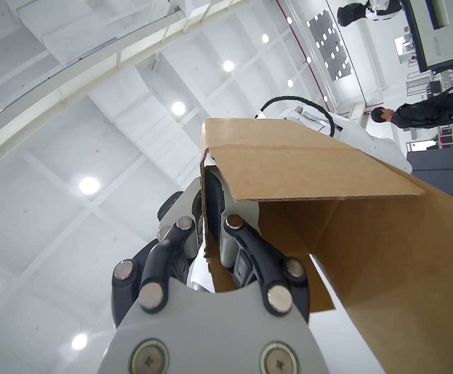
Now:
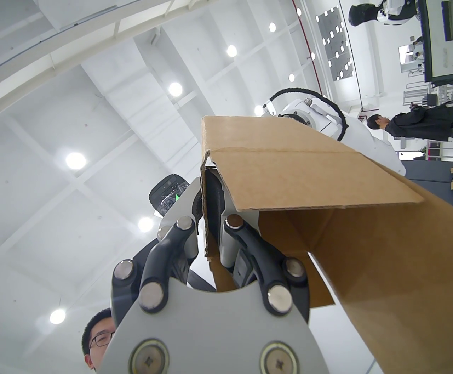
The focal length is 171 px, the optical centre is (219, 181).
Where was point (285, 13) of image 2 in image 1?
[276, 23]
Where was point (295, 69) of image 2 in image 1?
[292, 75]
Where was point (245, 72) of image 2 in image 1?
[243, 84]
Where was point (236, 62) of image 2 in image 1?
[234, 76]
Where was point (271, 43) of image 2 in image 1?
[266, 53]
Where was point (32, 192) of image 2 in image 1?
[50, 219]
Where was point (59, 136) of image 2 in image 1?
[73, 164]
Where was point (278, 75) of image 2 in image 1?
[276, 82]
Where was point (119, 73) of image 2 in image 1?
[124, 100]
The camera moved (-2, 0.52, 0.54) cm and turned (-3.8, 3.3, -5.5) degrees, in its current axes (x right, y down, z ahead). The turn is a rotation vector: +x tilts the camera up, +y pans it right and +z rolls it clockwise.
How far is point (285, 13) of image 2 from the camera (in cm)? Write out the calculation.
Match in image 1: (276, 23)
Lens distortion: too large to triangulate
Depth by eye ≈ 583.1 cm
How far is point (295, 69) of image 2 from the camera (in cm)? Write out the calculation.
Match in image 1: (292, 75)
Lens distortion: too large to triangulate
Depth by eye ≈ 643.4 cm
